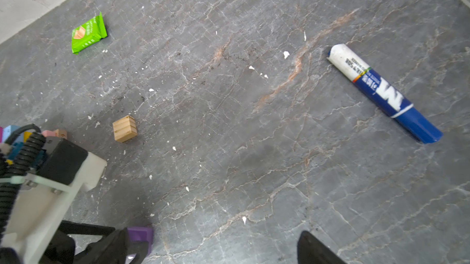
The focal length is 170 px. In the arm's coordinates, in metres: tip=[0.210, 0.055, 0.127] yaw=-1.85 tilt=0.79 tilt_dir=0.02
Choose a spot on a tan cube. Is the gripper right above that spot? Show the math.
Tan cube: pixel (125, 126)
Where the gripper would land: (239, 213)
Error right in the image ~ -0.165 m
Error up in the image ~ 0.114 m
Image right, in the arm's axes = (cos(yaw), sin(yaw)) = (cos(-1.85), sin(-1.85)) = (-0.276, -0.961)
Image up, in the arm's axes = (-sin(yaw), cos(yaw)) = (0.961, -0.276)
Move = error right * image right + error up * image up = -0.165 * (-0.276, -0.961) + 0.114 * (0.961, -0.276) = (0.155, 0.127) m
New position = tip + move = (0.210, 0.055) + (0.155, 0.127) = (0.365, 0.182) m
Length of the move = sqrt(0.155**2 + 0.127**2) = 0.200 m
Lined up (within 0.02 m)? 0.200 >= 0.02, so no
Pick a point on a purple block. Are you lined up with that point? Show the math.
Purple block: pixel (140, 234)
Where the gripper would land: (239, 213)
Error right in the image ~ -0.122 m
Error up in the image ~ -0.022 m
Image right, in the arm's axes = (cos(yaw), sin(yaw)) = (cos(-1.85), sin(-1.85)) = (-0.276, -0.961)
Image up, in the arm's axes = (-sin(yaw), cos(yaw)) = (0.961, -0.276)
Move = error right * image right + error up * image up = -0.122 * (-0.276, -0.961) + (-0.022) * (0.961, -0.276) = (0.013, 0.123) m
New position = tip + move = (0.210, 0.055) + (0.013, 0.123) = (0.223, 0.178) m
Length of the move = sqrt(0.013**2 + 0.123**2) = 0.124 m
Lined up (within 0.02 m)? 0.124 >= 0.02, so no
